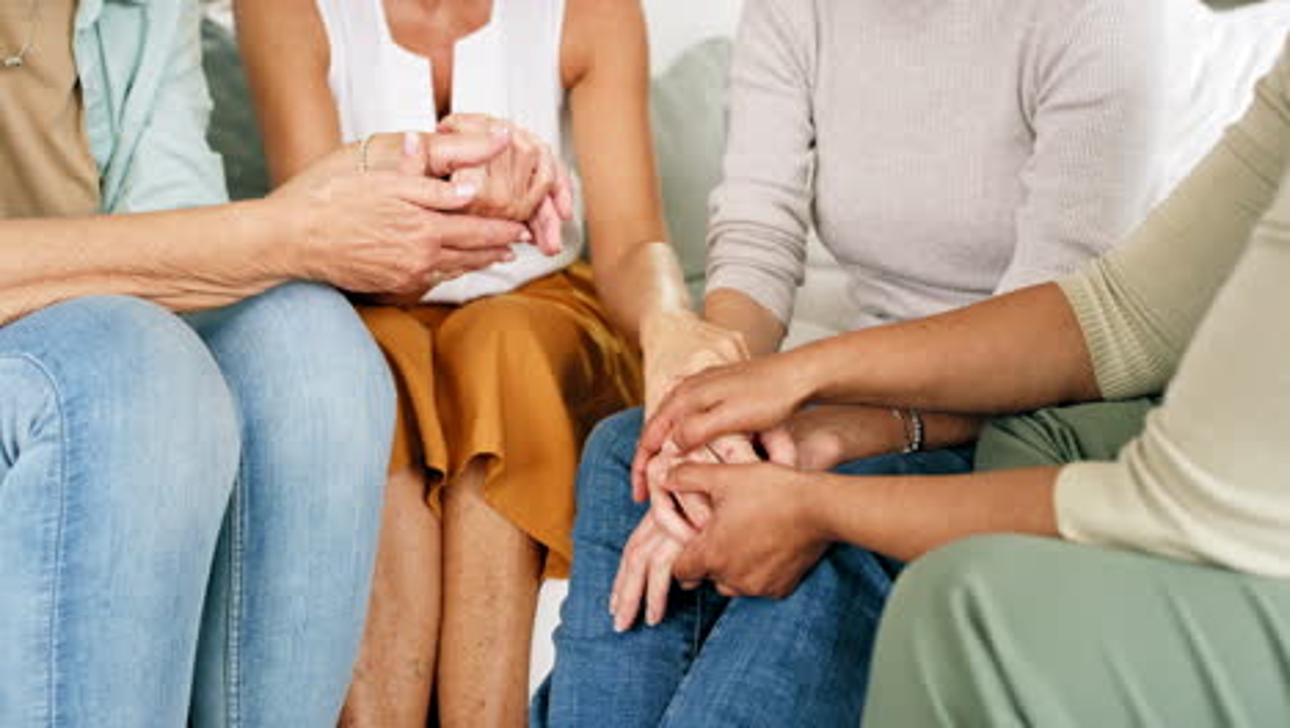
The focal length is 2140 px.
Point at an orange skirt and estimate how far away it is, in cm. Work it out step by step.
Pixel: (508, 395)
Endpoints: (469, 304), (566, 574)
Size in the image = √((566 − 469)² + (574 − 304)²) = 287 px
Physical size ≈ 24.0 cm
Distance from the camera = focal length × physical size ÷ size in the image = 2140 × 24.0 ÷ 287 = 179.0 cm
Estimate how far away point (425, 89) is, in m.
1.976
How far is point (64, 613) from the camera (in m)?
1.430
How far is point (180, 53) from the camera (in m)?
1.865
